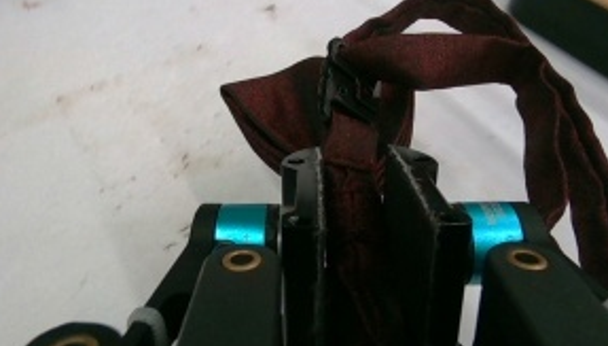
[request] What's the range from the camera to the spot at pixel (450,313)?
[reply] Around 79 mm.
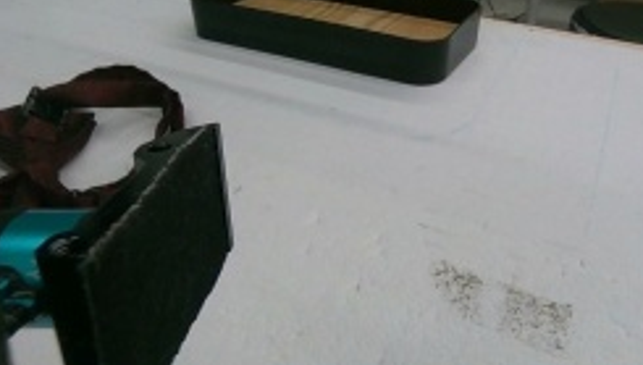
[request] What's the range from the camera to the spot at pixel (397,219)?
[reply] Around 244 mm.
